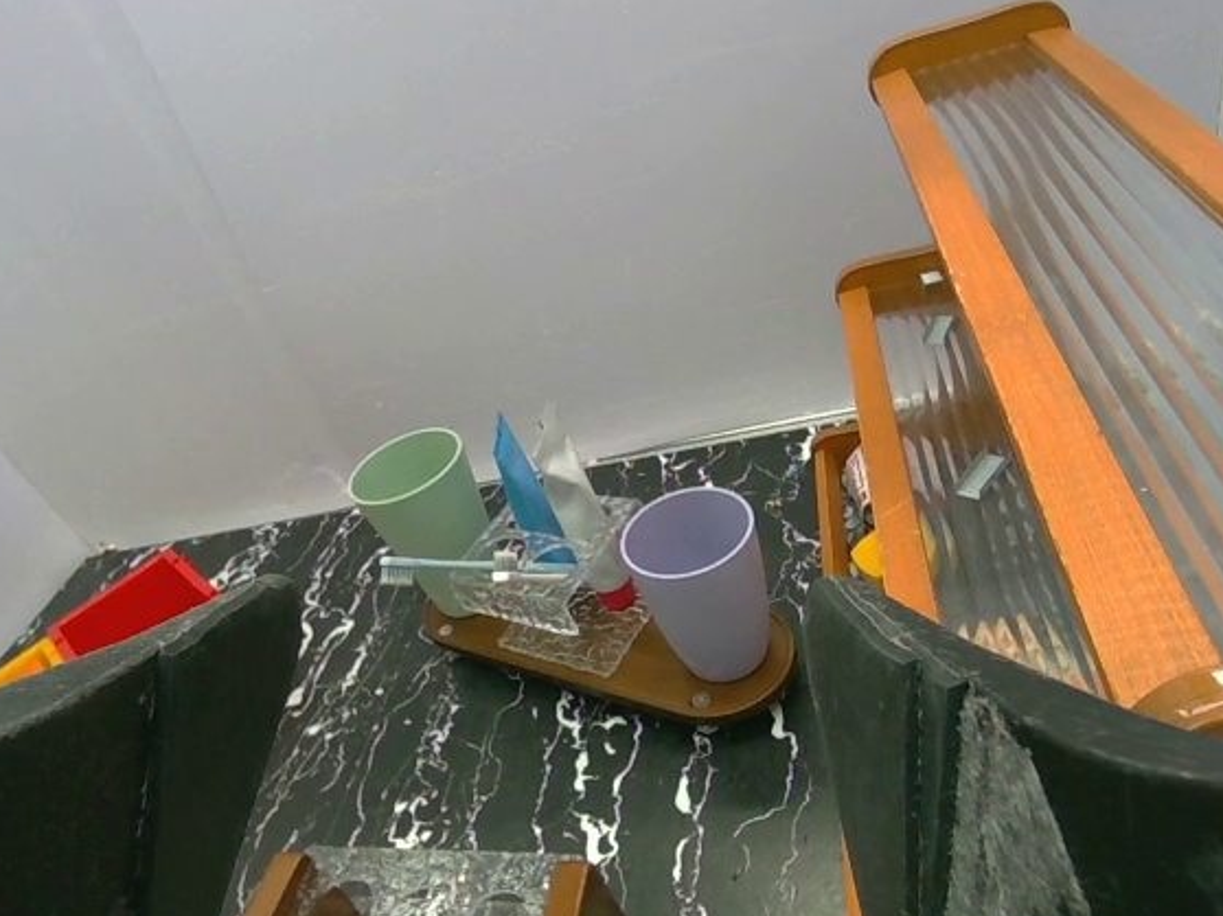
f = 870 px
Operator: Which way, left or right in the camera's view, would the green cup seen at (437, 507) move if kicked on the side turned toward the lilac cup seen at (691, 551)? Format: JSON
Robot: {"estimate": "left"}
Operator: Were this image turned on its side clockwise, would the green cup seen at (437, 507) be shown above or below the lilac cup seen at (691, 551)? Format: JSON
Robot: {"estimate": "above"}
